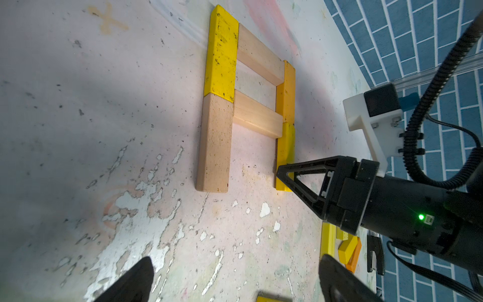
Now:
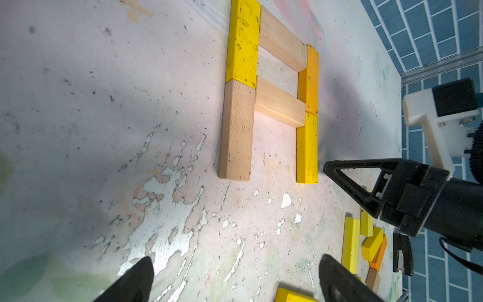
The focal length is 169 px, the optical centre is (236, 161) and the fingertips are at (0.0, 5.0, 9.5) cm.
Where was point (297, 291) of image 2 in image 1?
[276, 298]
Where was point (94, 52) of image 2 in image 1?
[61, 65]
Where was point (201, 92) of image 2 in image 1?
[179, 105]
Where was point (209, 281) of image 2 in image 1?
[186, 295]
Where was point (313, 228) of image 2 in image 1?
[292, 235]
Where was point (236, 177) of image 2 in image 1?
[213, 189]
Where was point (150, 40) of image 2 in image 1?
[124, 53]
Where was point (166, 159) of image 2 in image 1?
[140, 173]
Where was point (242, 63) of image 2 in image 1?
[220, 78]
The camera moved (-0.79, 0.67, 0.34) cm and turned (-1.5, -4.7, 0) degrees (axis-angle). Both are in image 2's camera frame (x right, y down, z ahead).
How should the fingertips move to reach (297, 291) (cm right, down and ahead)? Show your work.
Match in image 1: (276, 298)
Lens distortion: small
With the camera's turn undone = (276, 298) rotated by (1.5, 4.7, 0) degrees = (290, 294)
Shift in x = 290 - 297 = -7 px, too small to triangulate
Estimated depth ≈ 22.5 cm
Right of the camera ≈ 8.2 cm
Down from the camera ≈ 16.1 cm
From the fingertips = (right, down, depth) - fingertips = (8.2, 16.1, 22.5) - (0.0, 5.0, 9.5) = (8.2, 11.1, 13.0) cm
Between the fingers? no
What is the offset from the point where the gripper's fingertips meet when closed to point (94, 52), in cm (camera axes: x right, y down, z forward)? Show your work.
Match in image 1: (61, 65)
Lens distortion: small, but non-square pixels can throw off triangulation
Estimated depth ≈ 11.0 cm
Right of the camera ≈ -9.2 cm
Down from the camera ≈ -6.6 cm
From the fingertips = (right, down, depth) - fingertips = (-9.2, -6.6, 11.0) - (0.0, 5.0, 9.5) = (-9.2, -11.6, 1.5) cm
Between the fingers? no
